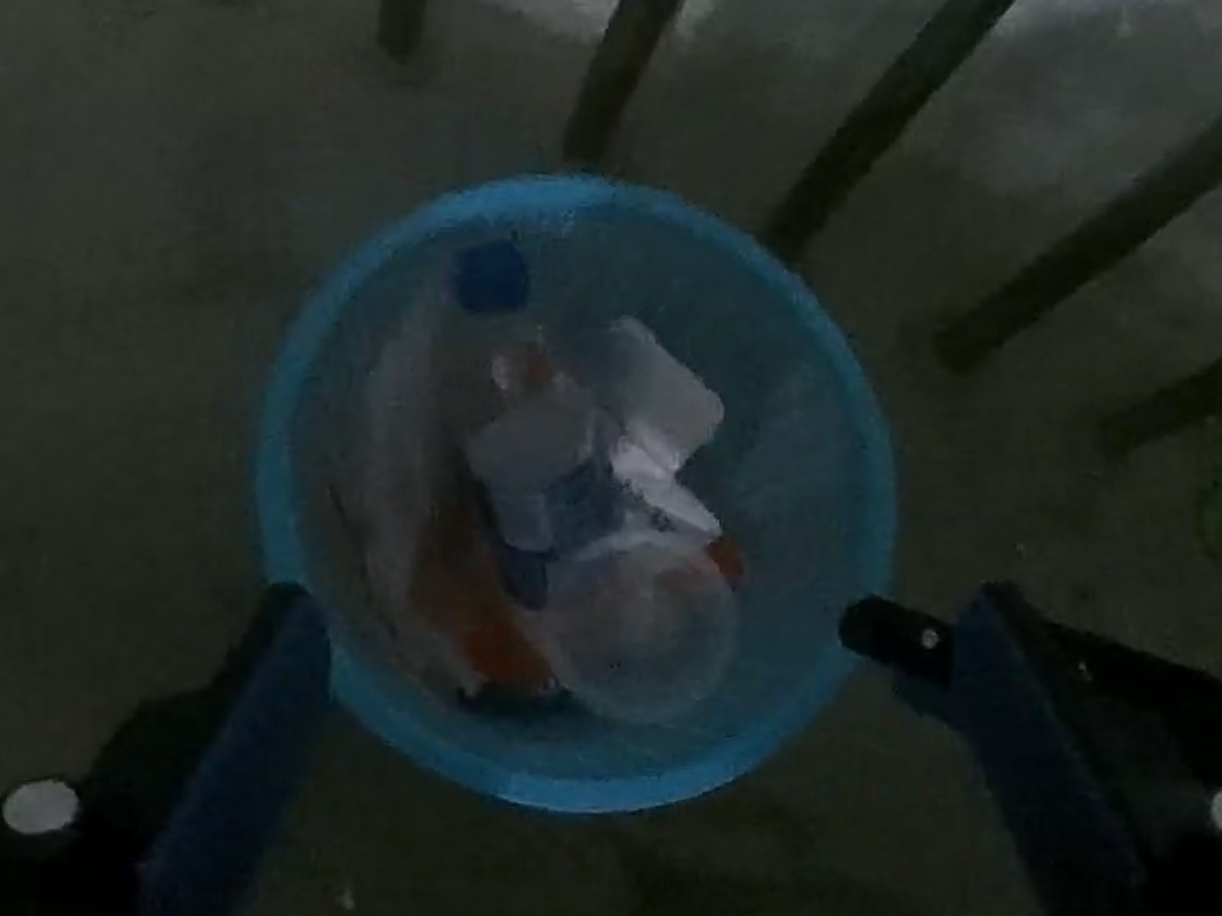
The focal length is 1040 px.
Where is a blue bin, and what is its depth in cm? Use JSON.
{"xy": [792, 471], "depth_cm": 41.7}
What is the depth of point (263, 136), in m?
0.600
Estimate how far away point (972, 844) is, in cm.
53.3
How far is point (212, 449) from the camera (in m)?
0.520
